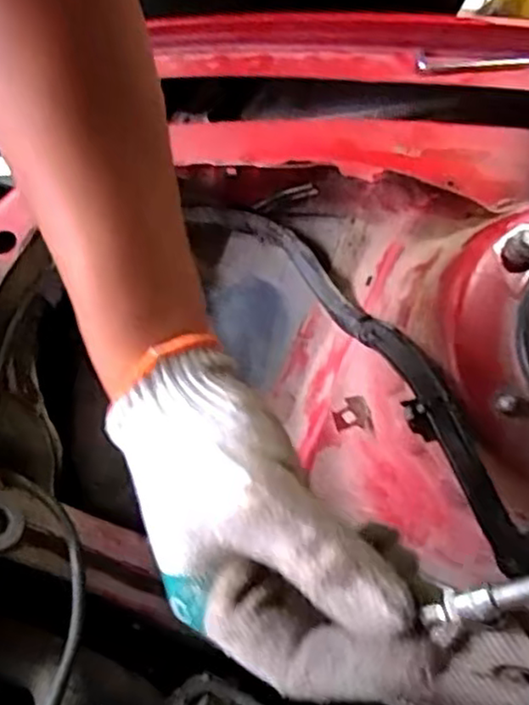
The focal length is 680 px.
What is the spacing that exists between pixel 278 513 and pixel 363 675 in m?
0.060

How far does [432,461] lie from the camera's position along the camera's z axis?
1.312 ft

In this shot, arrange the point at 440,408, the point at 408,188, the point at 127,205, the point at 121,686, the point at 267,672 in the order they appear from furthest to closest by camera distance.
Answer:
the point at 121,686 > the point at 408,188 > the point at 440,408 > the point at 127,205 > the point at 267,672

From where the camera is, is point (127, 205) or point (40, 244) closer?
point (127, 205)

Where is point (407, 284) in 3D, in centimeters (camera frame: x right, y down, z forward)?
(8.6, -4.1, 43.3)

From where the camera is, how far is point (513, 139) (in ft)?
1.586

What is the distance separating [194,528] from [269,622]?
4.4 cm

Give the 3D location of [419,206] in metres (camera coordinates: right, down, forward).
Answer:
(0.097, -0.092, 0.452)

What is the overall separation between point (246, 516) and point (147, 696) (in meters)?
0.469

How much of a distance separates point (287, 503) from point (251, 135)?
0.344 metres

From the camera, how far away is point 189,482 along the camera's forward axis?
26.2 centimetres

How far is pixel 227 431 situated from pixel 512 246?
0.220m

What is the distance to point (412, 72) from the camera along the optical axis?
50.7cm

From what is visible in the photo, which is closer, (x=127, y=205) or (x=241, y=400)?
(x=241, y=400)

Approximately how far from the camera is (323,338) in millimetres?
489

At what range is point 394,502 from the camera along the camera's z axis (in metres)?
0.443

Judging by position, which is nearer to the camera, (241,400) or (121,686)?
(241,400)

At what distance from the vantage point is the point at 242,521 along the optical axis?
24.6 cm

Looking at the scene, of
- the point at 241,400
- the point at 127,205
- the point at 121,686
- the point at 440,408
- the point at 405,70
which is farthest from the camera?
the point at 121,686

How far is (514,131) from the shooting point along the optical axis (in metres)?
0.484

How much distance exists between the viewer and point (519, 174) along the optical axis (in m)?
0.473

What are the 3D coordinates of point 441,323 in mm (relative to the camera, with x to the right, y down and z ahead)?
(96, -15, 389)
